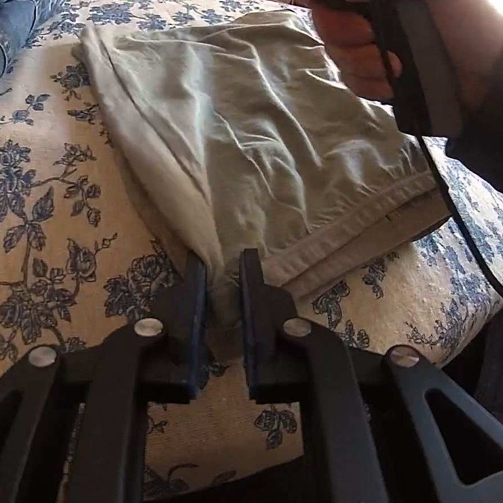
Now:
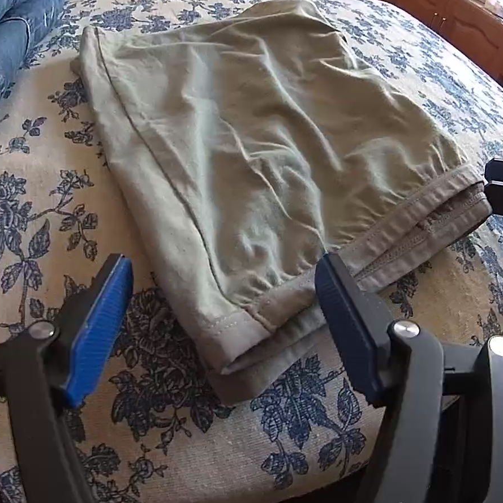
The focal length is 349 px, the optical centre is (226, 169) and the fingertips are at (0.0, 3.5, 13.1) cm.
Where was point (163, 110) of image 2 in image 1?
[163, 97]
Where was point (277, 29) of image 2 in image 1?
[266, 38]
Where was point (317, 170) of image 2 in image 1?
[300, 163]
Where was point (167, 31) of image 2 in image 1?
[164, 30]
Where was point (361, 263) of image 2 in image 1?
[337, 242]
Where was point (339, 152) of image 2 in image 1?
[319, 151]
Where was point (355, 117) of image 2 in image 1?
[333, 123]
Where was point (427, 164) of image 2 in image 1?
[397, 166]
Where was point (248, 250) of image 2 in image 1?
[241, 225]
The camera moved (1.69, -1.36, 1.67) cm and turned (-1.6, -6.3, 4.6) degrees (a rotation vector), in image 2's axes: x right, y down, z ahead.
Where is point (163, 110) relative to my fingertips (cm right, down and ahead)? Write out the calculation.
Same point in image 1: (163, 97)
Lens distortion: small
With the camera's turn undone = (163, 97) rotated by (1.6, 6.3, -4.6) degrees = (196, 92)
Parallax in x = 196 - 163 = 33 px
Pixels from centre = 196 - 226 = -30 px
Depth = (focal length * move right - pixels from centre * move ahead) / parallax = (349 * 1.69 - (-30) * 1.67) / 33 = (589.81 - (-50.1)) / 33 = 639.91 / 33 = 19.4 cm
Right of the camera = (x - centre x) * depth / focal length = (163 - 226) * 19.4 / 349 = -3.5 cm
Down from the camera = (y - centre y) * depth / focal length = (110 - 169) * 19.4 / 349 = -3.3 cm
Offset = (right, down, depth) - fingertips = (-3.5, -3.3, 19.4) - (0.0, 3.5, 13.1) = (-3.5, -6.8, 6.3) cm
Between the fingers? no
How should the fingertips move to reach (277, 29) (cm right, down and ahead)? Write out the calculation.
Same point in image 1: (266, 38)
Lens distortion: small
With the camera's turn undone = (266, 38) rotated by (1.6, 6.3, -4.6) degrees = (295, 20)
Parallax in x = 295 - 277 = 18 px
Pixels from centre = 295 - 226 = 69 px
Depth = (focal length * move right - pixels from centre * move ahead) / parallax = (349 * 1.69 - 69 * 1.67) / 18 = (589.81 - 115.23) / 18 = 474.58 / 18 = 26.4 cm
Right of the camera: about 4.2 cm
Down from the camera: about -11.4 cm
Offset = (right, down, depth) - fingertips = (4.2, -11.4, 26.4) - (0.0, 3.5, 13.1) = (4.2, -14.9, 13.3) cm
Between the fingers? no
